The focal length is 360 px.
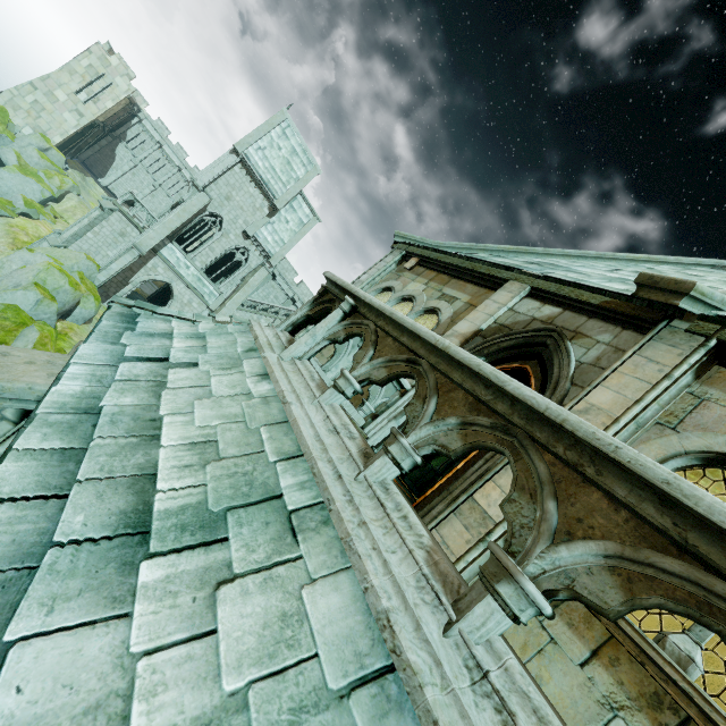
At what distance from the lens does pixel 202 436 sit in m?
2.60

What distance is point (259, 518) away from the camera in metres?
1.97

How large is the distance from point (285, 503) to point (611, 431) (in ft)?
11.9

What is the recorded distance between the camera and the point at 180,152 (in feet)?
193

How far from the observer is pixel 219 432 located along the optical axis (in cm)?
264

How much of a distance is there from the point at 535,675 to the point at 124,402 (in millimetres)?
4049

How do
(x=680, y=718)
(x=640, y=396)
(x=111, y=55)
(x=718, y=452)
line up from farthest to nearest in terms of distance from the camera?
1. (x=111, y=55)
2. (x=640, y=396)
3. (x=718, y=452)
4. (x=680, y=718)

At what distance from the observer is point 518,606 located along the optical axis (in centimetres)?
148

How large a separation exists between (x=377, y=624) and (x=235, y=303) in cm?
3023

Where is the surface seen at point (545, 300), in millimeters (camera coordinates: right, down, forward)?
(2994, -1035, 5969)

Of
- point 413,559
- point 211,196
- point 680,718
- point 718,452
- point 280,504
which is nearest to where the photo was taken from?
point 413,559

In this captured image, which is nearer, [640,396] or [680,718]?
[680,718]

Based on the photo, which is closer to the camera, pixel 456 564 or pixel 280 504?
pixel 280 504

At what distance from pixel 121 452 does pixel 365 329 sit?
2259 millimetres

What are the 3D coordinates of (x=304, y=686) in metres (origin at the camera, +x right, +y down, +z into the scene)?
(-0.21, 1.16, 1.30)

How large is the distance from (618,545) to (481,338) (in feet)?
15.7

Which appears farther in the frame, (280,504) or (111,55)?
(111,55)

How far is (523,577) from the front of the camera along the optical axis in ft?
4.89

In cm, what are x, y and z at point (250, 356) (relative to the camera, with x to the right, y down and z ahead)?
(-121, -7, 388)

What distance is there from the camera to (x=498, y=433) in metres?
2.09

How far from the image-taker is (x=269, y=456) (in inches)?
95.5

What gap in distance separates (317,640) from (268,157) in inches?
1346

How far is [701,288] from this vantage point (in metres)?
4.02
